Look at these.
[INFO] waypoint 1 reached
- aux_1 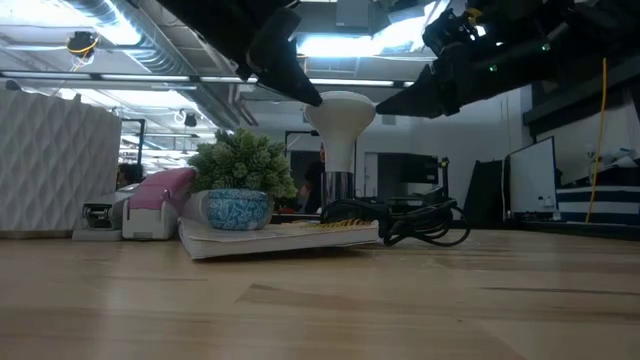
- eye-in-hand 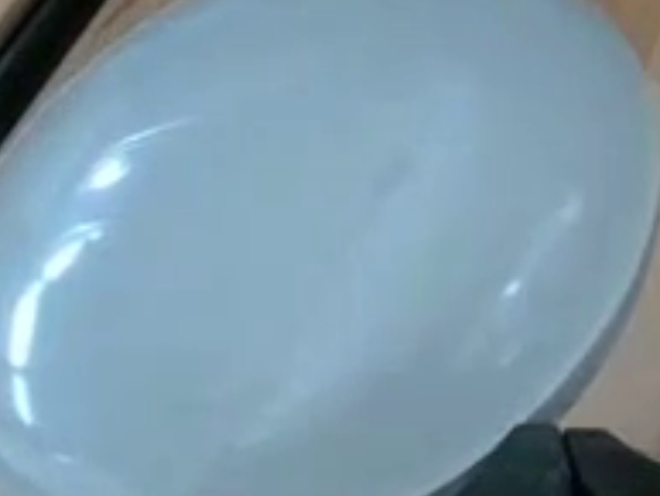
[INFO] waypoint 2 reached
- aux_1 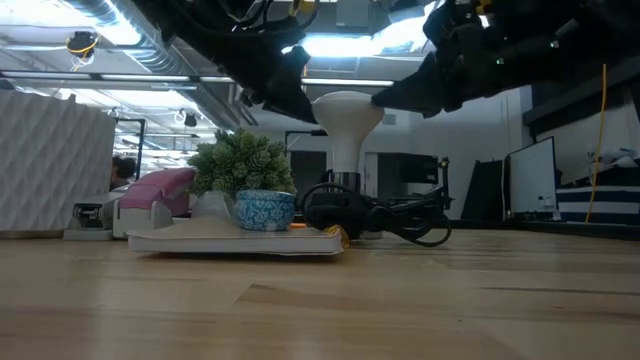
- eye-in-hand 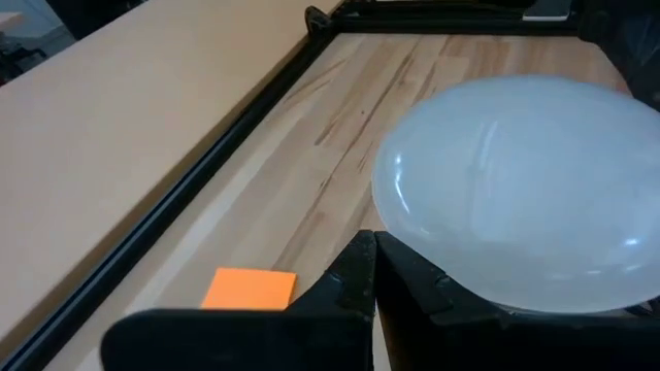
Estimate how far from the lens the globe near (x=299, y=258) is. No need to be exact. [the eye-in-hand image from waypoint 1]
5 inches
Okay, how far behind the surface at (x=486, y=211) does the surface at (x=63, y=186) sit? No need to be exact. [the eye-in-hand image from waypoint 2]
13 inches
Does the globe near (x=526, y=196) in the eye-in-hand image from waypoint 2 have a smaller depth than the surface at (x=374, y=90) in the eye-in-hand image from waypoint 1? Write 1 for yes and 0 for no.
1
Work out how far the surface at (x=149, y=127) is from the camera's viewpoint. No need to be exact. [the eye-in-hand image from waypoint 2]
19 inches
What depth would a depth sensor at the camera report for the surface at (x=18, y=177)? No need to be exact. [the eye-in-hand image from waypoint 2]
19 inches
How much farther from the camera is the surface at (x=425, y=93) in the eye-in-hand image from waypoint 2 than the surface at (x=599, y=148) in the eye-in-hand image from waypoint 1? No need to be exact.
11 inches
